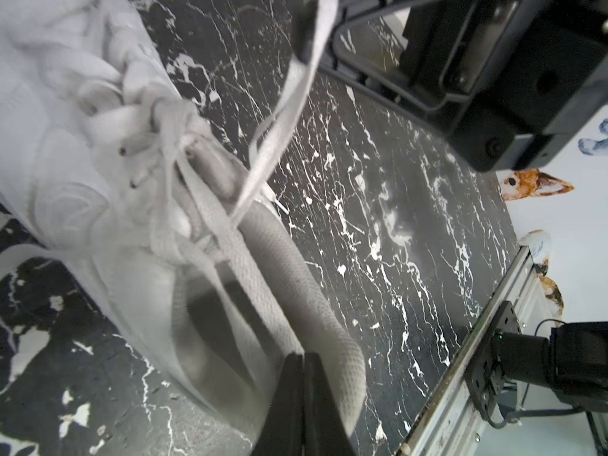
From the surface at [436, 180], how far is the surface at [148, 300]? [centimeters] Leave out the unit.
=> 41.2
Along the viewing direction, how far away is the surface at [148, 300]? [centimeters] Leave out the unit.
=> 8.7
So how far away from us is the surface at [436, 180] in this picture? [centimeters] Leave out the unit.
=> 39.4
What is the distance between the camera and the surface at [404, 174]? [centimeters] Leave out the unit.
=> 34.6
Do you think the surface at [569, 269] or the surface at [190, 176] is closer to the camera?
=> surface at [190, 176]
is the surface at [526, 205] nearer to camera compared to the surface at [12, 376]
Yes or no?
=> No
